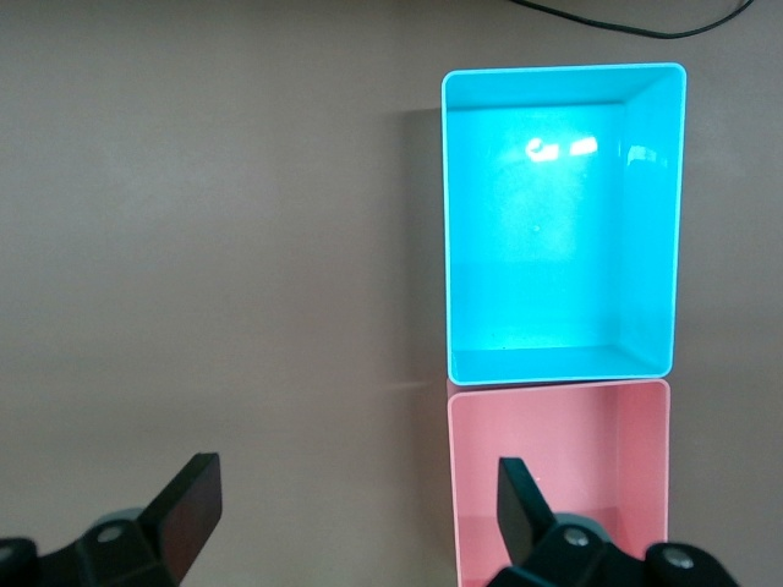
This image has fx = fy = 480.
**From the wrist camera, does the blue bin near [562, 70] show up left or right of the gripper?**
That's right.

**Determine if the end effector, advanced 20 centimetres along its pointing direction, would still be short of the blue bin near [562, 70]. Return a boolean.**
true

